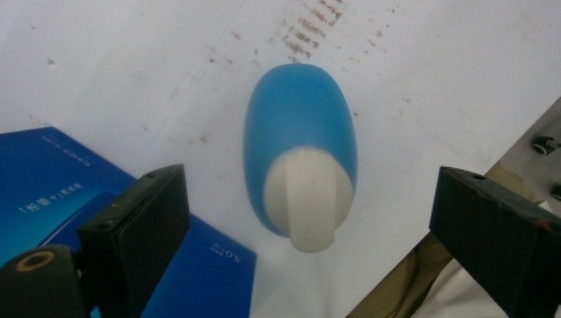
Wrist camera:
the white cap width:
0.03m
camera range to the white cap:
0.10m
